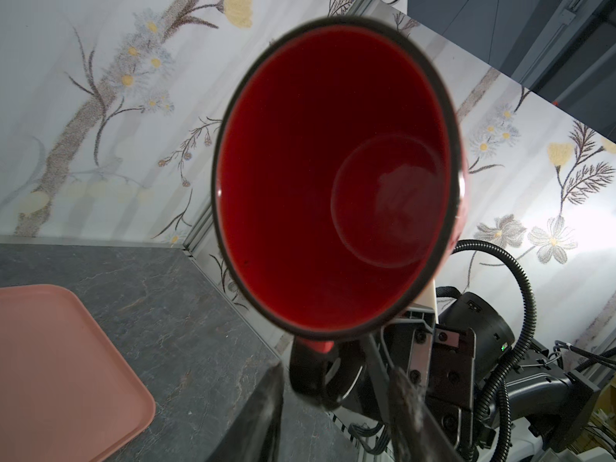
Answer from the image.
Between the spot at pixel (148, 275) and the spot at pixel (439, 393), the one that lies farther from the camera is the spot at pixel (148, 275).
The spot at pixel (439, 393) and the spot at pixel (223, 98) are twenty-nine inches apart.
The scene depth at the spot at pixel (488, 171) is twenty-five inches.
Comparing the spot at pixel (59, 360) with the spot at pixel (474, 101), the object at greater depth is the spot at pixel (474, 101).
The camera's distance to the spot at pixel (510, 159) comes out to twenty-four inches.
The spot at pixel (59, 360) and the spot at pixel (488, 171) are thirty-six inches apart.
